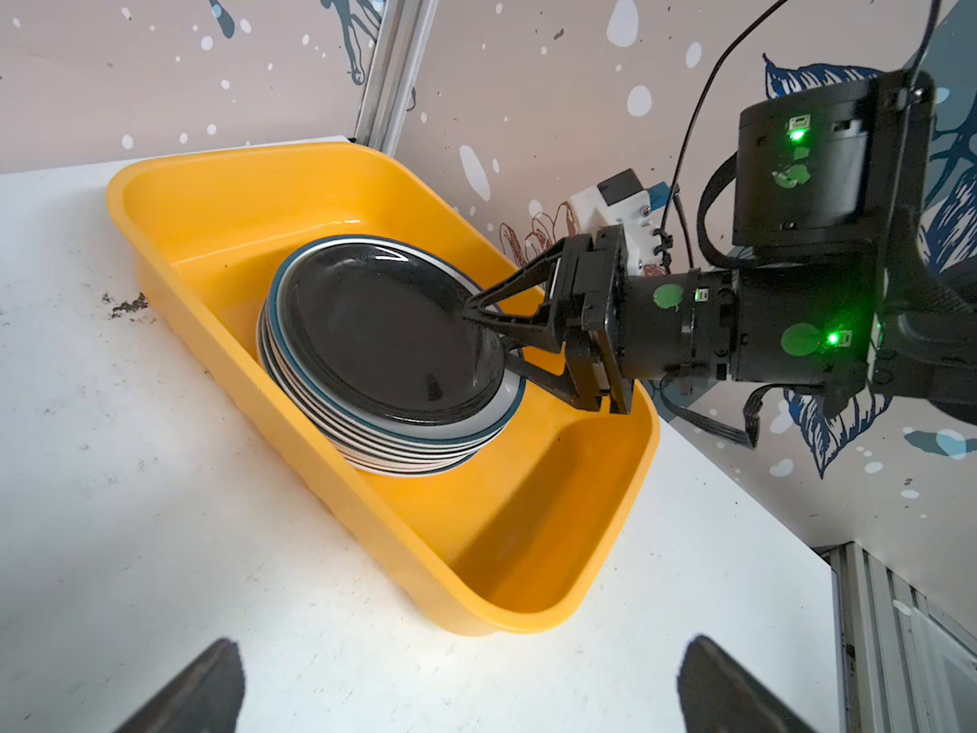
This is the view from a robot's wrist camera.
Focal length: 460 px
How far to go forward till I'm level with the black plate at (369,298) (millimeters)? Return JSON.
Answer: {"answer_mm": 254}
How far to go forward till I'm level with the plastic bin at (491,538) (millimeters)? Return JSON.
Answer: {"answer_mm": 179}
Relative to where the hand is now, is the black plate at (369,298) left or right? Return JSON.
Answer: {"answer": "left"}
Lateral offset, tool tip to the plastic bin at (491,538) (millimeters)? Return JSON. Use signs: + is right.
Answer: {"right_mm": 25}
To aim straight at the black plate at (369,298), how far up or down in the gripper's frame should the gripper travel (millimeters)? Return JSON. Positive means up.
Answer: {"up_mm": 2}
